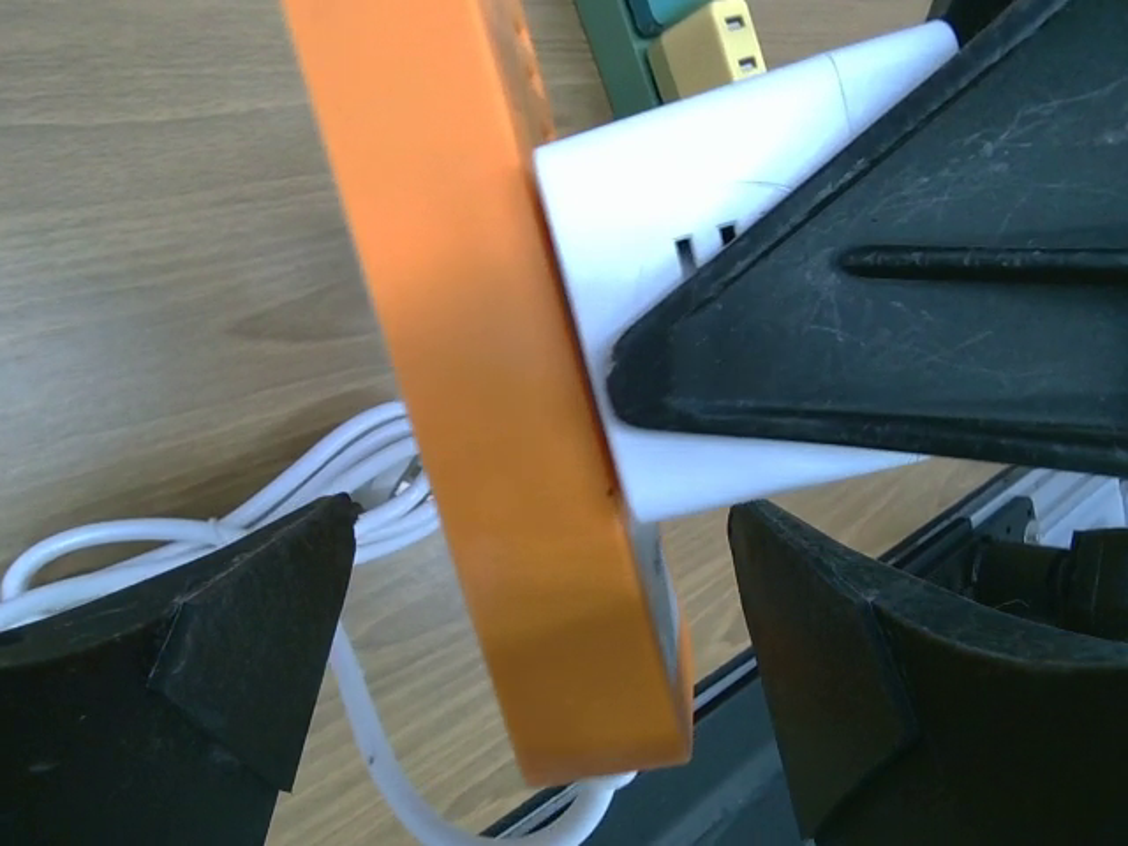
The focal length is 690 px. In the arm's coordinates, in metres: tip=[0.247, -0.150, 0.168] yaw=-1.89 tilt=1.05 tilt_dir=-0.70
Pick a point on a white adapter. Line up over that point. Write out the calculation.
White adapter: pixel (647, 192)
Spot straight below the gripper: (541, 508)
Error right in the picture ≈ -0.018 m (as if seen from straight overhead; perspective puts the point's pixel right of the landing spot)
Error up in the picture ≈ 0.046 m
Picture right, in the arm's axes = (cos(yaw), sin(yaw)) = (cos(-1.89), sin(-1.89)) = (-0.314, -0.949)
Picture up, in the arm's axes = (-sin(yaw), cos(yaw)) = (0.949, -0.314)
Move = error right × picture right + error up × picture up = -0.018 × (-0.314, -0.949) + 0.046 × (0.949, -0.314) = (0.049, 0.003) m
New position = tip + move = (0.247, -0.150) + (0.049, 0.003) = (0.296, -0.147) m
Distance to move = √(0.049² + 0.003²) = 0.049 m
Lined up already (within 0.02 m)? 0.049 ≥ 0.02, so no
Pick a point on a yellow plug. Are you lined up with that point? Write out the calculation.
Yellow plug: pixel (711, 51)
Spot straight below the gripper: (541, 508)
Error right in the picture ≈ 0.136 m
Error up in the picture ≈ 0.191 m
Picture right, in the arm's axes = (cos(yaw), sin(yaw)) = (cos(-1.89), sin(-1.89)) = (-0.314, -0.949)
Picture up, in the arm's axes = (-sin(yaw), cos(yaw)) = (0.949, -0.314)
Move = error right × picture right + error up × picture up = 0.136 × (-0.314, -0.949) + 0.191 × (0.949, -0.314) = (0.139, -0.189) m
New position = tip + move = (0.247, -0.150) + (0.139, -0.189) = (0.386, -0.339) m
Distance to move = √(0.139² + (-0.189)²) = 0.235 m
Lined up (within 0.02 m)? 0.235 ≥ 0.02, so no
